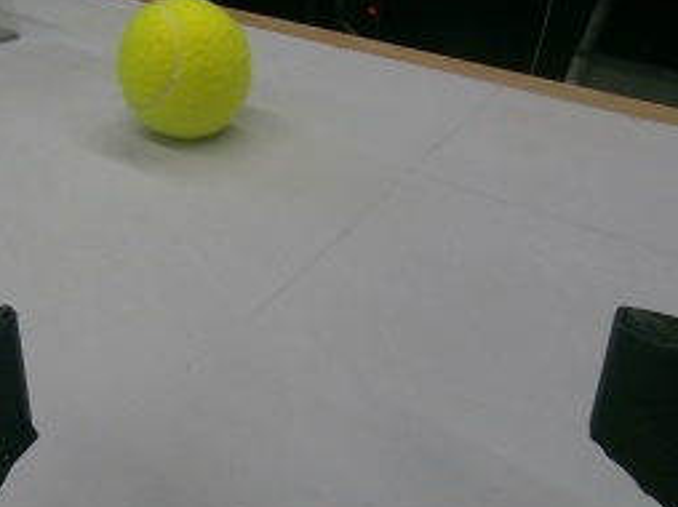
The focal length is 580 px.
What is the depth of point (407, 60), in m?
0.467
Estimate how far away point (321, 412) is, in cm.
17.0
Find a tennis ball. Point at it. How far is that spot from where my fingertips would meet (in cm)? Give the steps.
Where the fingertips would meet: pixel (306, 343), depth ~ 11.2 cm
Tennis ball: pixel (185, 46), depth ~ 25.7 cm
Ahead = object depth - fingertip depth = 25.7 - 11.2 = 14.5 cm
Right of the fingertips ~ -4.2 cm
Down from the fingertips ~ -12.3 cm
Total distance = sqrt(ahead**2 + right**2 + down**2) = sqrt(14.5**2 + (-4.2)**2 + (-12.3)**2) = 19.5 cm
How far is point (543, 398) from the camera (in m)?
0.177
